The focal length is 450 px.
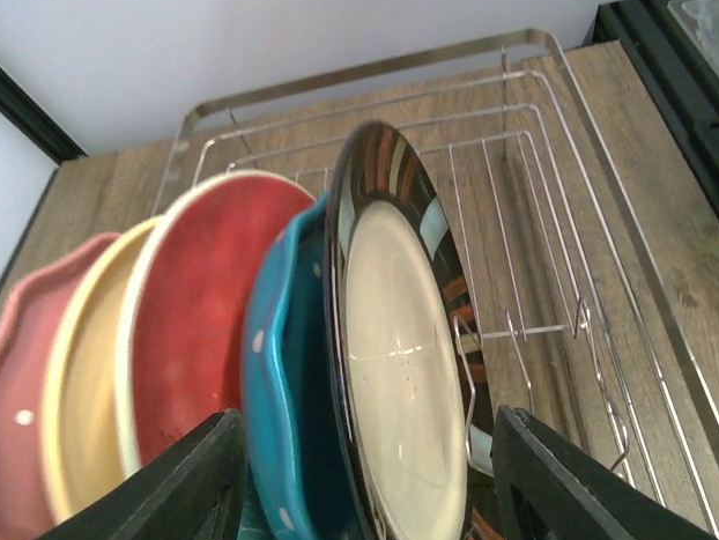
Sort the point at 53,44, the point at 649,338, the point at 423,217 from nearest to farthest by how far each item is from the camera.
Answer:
the point at 423,217
the point at 649,338
the point at 53,44

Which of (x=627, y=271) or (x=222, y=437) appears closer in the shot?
(x=222, y=437)

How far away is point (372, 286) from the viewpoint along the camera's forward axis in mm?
195

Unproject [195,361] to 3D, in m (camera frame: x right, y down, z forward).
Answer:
(-0.063, 0.035, 0.175)

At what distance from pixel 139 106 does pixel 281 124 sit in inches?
8.94

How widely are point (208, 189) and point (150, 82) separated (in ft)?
1.61

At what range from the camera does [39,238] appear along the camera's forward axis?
542 millimetres

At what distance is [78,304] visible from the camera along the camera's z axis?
171 mm

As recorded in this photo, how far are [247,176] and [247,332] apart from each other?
0.293 ft

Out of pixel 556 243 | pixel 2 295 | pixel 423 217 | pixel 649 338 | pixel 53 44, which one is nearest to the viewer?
pixel 423 217

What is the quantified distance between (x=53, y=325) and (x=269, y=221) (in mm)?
115

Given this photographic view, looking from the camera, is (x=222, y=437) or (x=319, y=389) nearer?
(x=222, y=437)

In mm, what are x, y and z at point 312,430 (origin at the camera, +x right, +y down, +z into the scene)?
(-14, 50, 140)

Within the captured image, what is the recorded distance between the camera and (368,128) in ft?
0.58

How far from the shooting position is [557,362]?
314 mm

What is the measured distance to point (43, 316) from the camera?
214mm

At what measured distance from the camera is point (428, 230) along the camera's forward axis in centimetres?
26.8

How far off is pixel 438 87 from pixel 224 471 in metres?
0.50

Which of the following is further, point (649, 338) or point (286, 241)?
point (649, 338)

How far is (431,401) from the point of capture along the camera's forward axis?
0.783ft

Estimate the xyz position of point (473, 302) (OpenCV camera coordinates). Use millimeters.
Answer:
(90, 26, 355)

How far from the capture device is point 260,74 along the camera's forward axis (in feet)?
1.88

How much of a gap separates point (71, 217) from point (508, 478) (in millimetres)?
605
